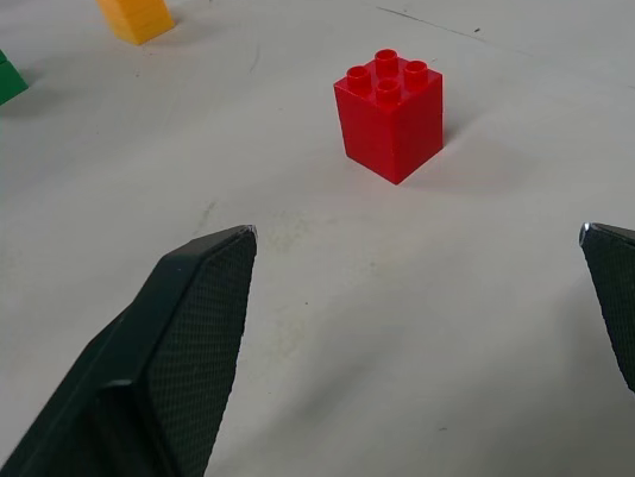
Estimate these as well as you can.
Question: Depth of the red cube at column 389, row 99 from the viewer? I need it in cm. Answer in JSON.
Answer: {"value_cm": 17.4}

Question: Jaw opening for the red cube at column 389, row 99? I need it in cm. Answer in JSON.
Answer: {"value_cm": 4.2}

